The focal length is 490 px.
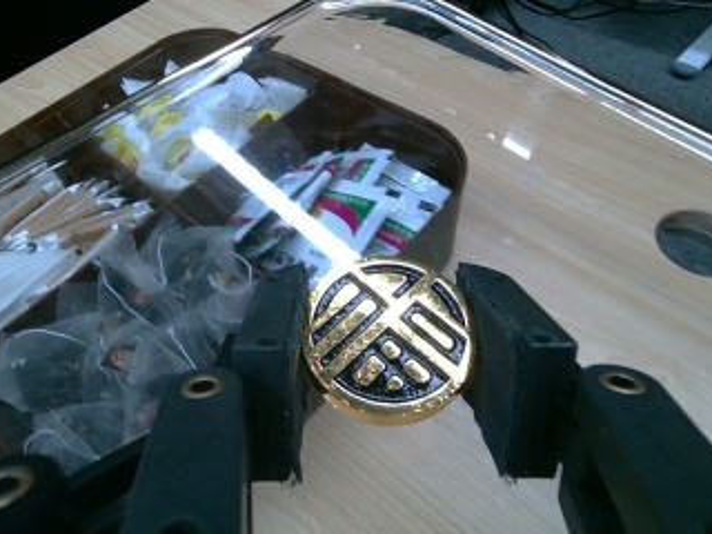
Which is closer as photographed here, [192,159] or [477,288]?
[477,288]

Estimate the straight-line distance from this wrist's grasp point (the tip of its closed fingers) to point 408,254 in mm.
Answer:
125

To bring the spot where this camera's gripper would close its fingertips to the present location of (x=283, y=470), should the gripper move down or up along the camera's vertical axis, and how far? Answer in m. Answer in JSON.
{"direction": "down", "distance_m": 0.025}

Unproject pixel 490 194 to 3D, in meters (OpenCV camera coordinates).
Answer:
(0.089, -0.048, 0.322)

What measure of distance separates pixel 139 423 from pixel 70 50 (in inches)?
17.06

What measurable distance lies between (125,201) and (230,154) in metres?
0.069

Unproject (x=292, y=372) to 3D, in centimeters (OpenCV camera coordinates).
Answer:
(-1.0, 1.6, 7.5)

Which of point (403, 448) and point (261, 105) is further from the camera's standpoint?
point (261, 105)

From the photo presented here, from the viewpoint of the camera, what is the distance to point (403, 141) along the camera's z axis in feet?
0.954

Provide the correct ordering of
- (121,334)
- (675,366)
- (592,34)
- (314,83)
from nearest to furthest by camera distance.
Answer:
(121,334) → (675,366) → (314,83) → (592,34)

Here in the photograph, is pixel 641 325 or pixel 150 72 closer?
pixel 641 325

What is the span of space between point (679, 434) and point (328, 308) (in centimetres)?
5.7

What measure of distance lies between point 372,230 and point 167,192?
12.4 centimetres

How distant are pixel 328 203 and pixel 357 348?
0.616 feet

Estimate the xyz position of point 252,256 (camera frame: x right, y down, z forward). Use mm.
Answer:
(-52, -5, 242)

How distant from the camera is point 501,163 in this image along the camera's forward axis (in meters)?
0.337

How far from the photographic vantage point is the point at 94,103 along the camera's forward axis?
1.061ft

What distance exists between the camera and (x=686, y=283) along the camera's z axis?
0.903 ft

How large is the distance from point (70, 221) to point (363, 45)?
29.0 centimetres

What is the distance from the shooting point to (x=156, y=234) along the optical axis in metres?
0.252

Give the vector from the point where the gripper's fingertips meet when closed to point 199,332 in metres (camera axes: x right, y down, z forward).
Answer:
(-0.077, 0.024, 0.106)

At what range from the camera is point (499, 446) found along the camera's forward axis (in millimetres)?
80

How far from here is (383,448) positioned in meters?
0.235

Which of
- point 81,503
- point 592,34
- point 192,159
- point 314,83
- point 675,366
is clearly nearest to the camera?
point 81,503

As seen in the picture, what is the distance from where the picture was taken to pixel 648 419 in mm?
61

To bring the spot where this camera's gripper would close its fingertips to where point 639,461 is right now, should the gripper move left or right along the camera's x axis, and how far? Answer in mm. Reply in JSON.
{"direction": "right", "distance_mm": 26}

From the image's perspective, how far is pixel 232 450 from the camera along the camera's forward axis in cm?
5.5
